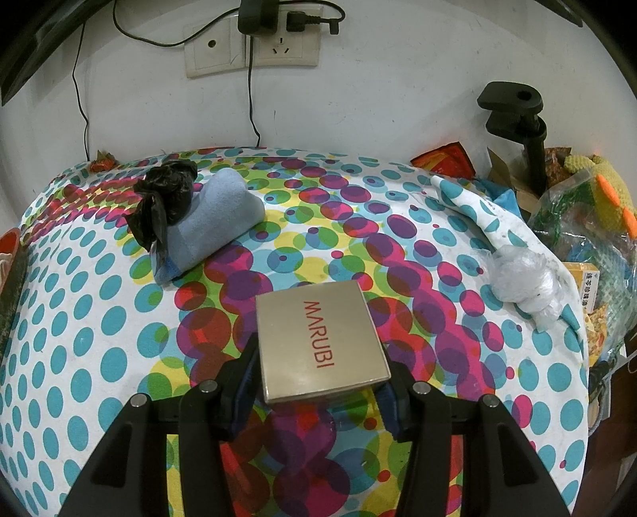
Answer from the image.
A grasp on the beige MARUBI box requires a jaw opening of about 43 mm.
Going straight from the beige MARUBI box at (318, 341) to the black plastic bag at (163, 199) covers 126 mm.
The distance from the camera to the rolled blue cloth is 152 mm.
